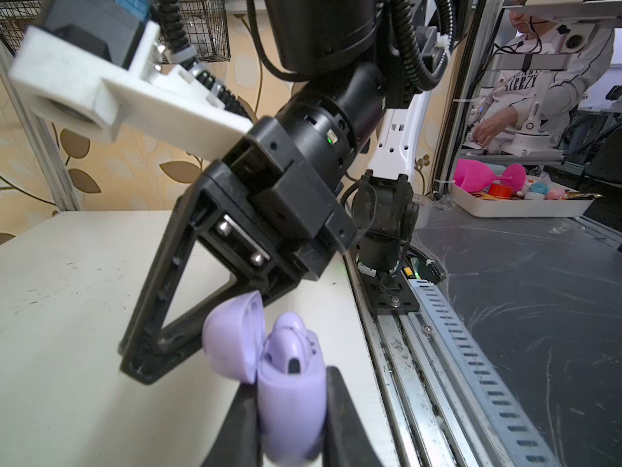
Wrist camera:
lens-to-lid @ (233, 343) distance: 7.4 cm
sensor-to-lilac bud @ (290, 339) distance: 7.8 cm
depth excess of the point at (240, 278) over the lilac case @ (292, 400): 6.9 cm
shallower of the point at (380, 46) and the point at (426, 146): the point at (380, 46)
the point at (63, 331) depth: 32.4 cm
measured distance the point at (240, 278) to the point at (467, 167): 73.5 cm
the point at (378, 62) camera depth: 16.2 cm
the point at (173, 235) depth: 10.3 cm
